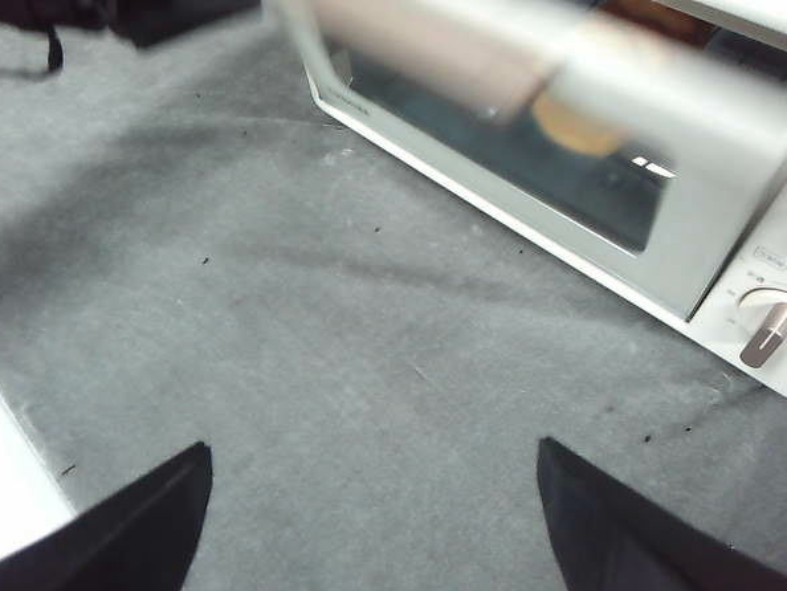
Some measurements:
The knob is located 8.9 inches from the end effector's fingertips.
